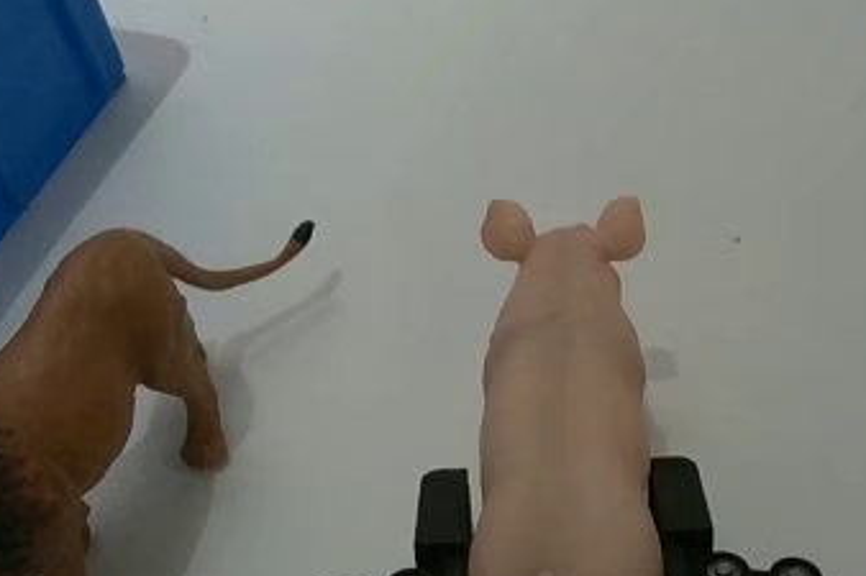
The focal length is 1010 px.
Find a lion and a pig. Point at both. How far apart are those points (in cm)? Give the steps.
Lion: at (26, 449), depth ~ 15.7 cm
Pig: at (562, 395), depth ~ 16.2 cm
Difference across the image ~ 8.4 cm
Depth difference = 16.2 - 15.7 = 0.5 cm
Total distance = sqrt(difference across the image**2 + depth difference**2) = sqrt(8.4**2 + 0.5**2) = 8.4 cm
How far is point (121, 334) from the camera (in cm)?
18.4
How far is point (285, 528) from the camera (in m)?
0.201
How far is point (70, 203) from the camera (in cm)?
26.8
